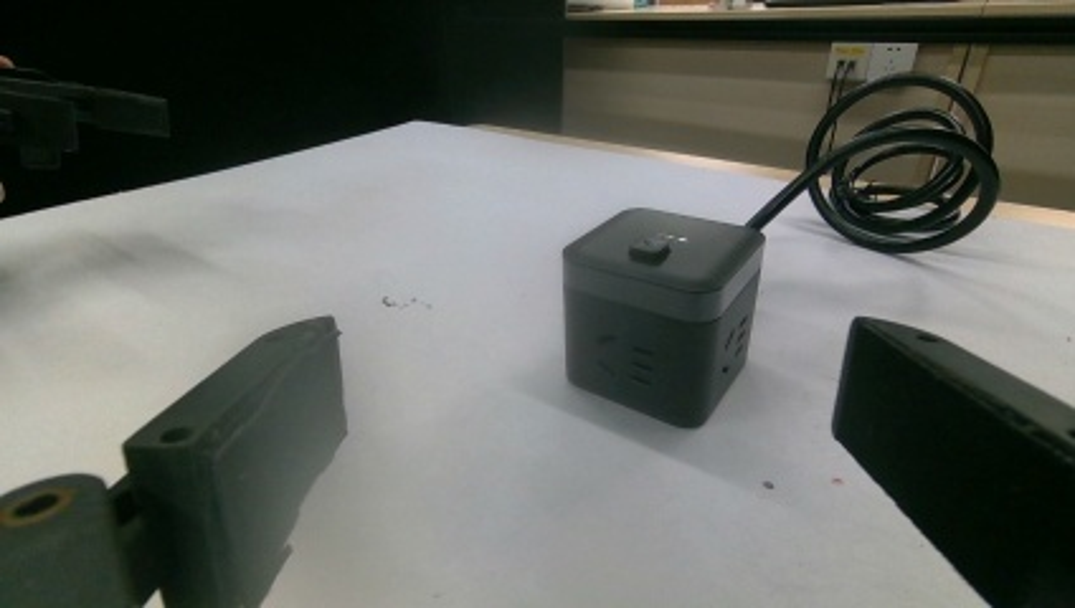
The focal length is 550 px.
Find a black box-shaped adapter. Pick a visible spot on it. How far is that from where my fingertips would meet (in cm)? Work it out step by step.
Where the fingertips would meet: at (579, 345), depth ≈ 11.2 cm
Black box-shaped adapter: at (663, 269), depth ≈ 18.0 cm
Forward = object depth - fingertip depth = 18.0 - 11.2 = 6.8 cm
Right of the fingertips ≈ 3.3 cm
Down from the fingertips ≈ -2.0 cm
Distance = √(forward² + right² + down²) = √(6.8² + 3.3² + (-2.0)²) = 7.8 cm
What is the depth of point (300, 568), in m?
0.15
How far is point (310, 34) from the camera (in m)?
0.86
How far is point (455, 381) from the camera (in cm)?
22.7
